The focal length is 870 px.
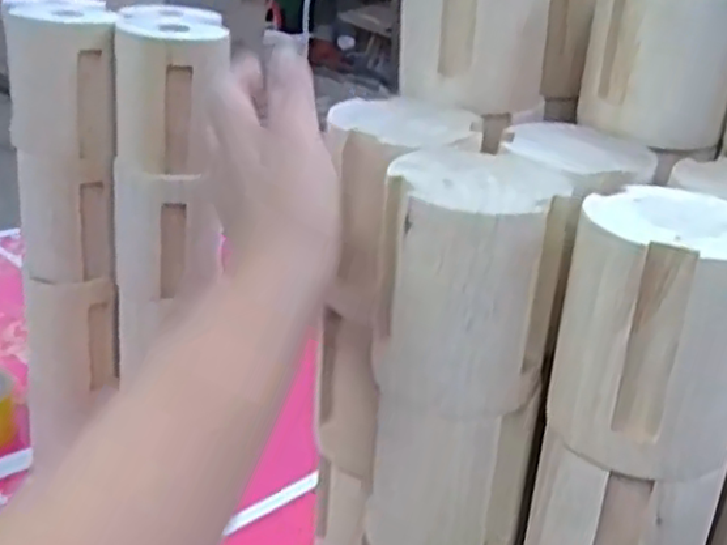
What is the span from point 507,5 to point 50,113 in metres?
0.371

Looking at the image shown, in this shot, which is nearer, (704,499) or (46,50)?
(704,499)

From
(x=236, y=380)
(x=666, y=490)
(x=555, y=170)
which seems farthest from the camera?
(x=555, y=170)

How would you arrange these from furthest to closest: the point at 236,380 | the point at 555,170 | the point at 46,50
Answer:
the point at 46,50 > the point at 555,170 > the point at 236,380

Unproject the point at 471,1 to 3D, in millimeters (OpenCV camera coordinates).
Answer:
(56, -139, 448)

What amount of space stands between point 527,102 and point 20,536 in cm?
34.1

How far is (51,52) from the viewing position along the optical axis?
639 millimetres

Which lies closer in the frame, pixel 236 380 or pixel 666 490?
pixel 236 380

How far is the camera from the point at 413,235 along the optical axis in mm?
357

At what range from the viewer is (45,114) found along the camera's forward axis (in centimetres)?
65.9

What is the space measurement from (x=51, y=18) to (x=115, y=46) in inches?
2.18

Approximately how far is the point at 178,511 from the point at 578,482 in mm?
171

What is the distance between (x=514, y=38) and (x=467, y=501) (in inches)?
9.35

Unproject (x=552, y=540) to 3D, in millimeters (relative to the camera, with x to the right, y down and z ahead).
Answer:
(86, 122, 394)

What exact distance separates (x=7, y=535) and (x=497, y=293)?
197 millimetres

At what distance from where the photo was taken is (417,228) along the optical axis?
0.355 meters

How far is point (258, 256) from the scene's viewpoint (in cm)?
33.6

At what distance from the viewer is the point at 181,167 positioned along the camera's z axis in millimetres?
644

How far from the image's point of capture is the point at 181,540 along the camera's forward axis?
29.2 cm

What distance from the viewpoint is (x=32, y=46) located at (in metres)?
0.645

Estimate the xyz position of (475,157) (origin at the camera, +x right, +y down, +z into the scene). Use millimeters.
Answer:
(52, -53, 403)

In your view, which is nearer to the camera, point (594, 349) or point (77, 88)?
point (594, 349)

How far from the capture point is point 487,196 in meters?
0.356
